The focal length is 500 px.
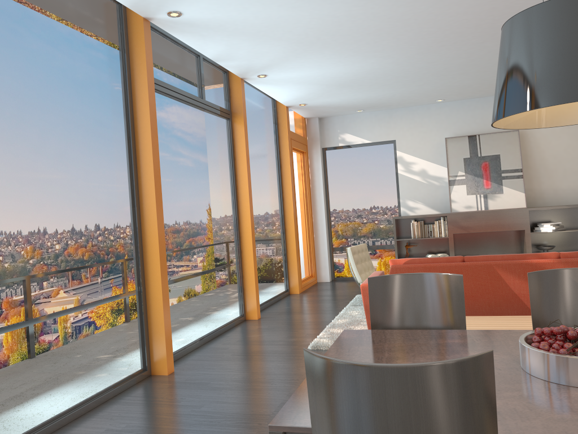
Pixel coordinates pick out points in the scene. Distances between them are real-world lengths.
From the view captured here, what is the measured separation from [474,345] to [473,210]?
685 cm

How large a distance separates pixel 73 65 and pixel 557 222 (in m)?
7.38

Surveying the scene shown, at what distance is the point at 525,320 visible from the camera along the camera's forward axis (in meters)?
3.99

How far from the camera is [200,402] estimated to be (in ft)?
12.0

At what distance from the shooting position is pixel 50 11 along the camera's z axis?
11.8 feet

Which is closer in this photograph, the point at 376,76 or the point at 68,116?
the point at 68,116

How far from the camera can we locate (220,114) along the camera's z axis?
624 cm

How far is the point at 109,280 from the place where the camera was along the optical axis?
4.02 metres

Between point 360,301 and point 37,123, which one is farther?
point 360,301

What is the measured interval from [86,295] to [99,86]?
1.68 meters

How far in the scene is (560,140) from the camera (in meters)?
8.46

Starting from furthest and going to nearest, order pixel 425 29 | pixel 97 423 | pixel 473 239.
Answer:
pixel 473 239, pixel 425 29, pixel 97 423

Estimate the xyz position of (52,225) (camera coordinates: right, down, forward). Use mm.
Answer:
(-1641, 91, 3477)

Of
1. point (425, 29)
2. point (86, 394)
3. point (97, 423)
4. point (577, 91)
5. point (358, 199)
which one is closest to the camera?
point (577, 91)

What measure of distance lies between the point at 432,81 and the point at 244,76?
2.88 metres

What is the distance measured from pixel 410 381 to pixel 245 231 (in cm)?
546

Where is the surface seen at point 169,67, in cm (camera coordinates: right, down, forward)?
(-123, -150, 516)

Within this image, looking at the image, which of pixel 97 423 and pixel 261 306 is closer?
pixel 97 423

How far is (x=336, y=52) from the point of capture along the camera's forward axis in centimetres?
576

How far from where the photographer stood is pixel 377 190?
946 cm

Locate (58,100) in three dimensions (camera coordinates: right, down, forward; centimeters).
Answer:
(-166, -81, 362)

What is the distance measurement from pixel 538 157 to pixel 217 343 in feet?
21.0

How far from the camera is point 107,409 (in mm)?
3662
